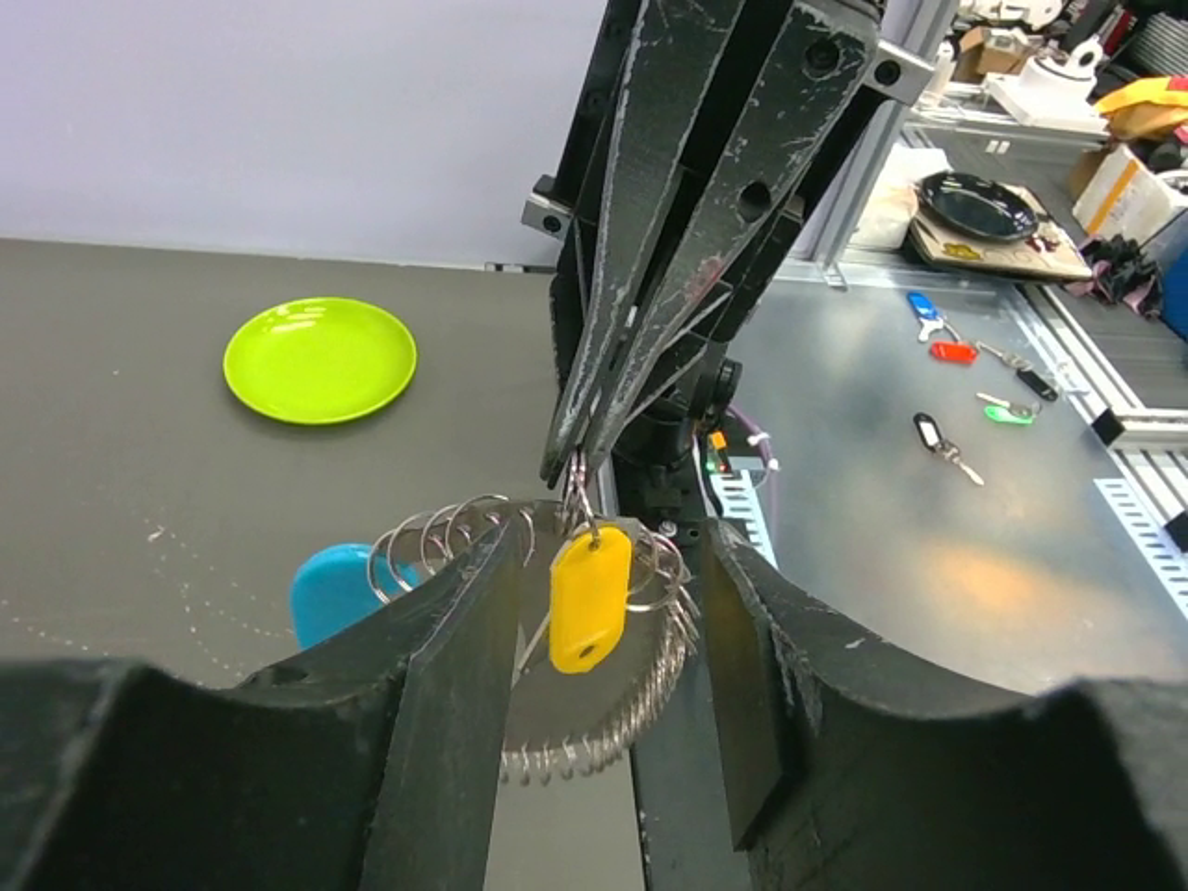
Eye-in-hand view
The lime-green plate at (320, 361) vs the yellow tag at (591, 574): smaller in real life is the yellow tag.
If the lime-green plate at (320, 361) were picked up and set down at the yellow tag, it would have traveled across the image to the right.
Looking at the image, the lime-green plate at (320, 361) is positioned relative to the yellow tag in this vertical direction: up.
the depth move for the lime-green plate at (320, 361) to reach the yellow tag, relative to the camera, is closer
